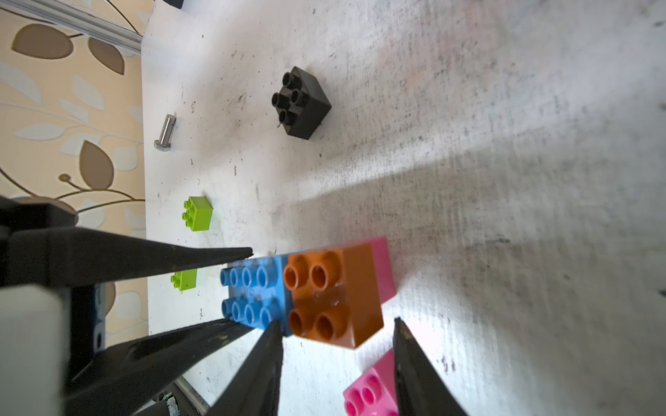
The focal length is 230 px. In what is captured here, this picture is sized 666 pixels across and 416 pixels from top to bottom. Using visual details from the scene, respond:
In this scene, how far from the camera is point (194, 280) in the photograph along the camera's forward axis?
1.075 ft

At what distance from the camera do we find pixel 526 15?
0.311 ft

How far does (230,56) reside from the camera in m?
0.27

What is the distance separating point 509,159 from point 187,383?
0.47 metres

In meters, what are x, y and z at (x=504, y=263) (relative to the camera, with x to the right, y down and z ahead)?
(0.070, 0.024, 0.098)

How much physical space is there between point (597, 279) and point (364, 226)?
0.324ft

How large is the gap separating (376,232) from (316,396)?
0.417ft

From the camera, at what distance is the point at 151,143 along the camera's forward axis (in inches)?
21.07

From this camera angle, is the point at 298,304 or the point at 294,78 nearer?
the point at 298,304

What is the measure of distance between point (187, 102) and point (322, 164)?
31.7 centimetres

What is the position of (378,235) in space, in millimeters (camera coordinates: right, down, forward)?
(24, 18, 138)

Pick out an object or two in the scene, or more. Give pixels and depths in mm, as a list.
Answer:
- orange brick (333, 295): 93 mm
- black brick (301, 102): 155 mm
- pink brick (384, 266): 127 mm

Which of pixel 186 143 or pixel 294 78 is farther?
pixel 186 143

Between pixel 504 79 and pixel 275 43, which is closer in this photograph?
pixel 504 79

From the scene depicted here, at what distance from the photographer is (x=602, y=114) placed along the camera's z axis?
0.265ft

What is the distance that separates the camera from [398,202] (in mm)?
130

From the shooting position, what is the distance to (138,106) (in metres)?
0.61

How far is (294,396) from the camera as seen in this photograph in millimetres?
186
